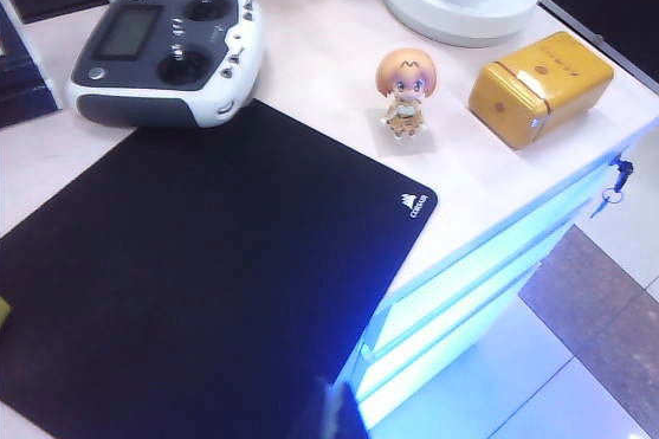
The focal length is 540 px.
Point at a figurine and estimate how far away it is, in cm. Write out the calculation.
Location: (407, 68)
Edge pixels: (406, 49), (406, 133)
Apparent span = 133 - 49 = 84 px
Real span ≈ 8.0 cm
Distance from the camera = focal length * real span / apparent span = 540 * 8.0 / 84 = 51.4 cm
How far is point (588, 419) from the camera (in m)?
1.15
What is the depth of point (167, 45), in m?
0.49
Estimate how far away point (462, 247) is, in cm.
48.1
